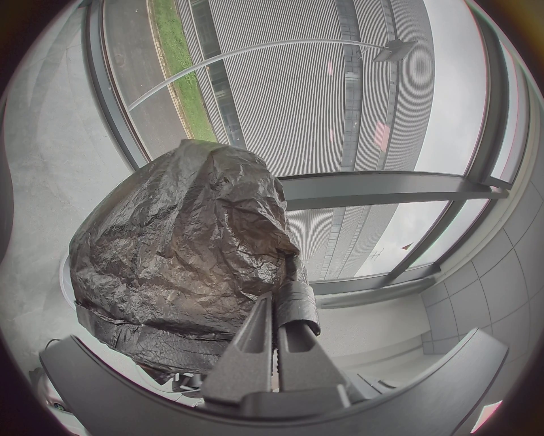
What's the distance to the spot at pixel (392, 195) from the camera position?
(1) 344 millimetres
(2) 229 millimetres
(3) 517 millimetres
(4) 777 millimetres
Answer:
3
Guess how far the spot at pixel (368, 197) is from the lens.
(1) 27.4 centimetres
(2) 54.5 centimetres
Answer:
2
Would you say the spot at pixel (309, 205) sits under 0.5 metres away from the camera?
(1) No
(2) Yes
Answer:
1
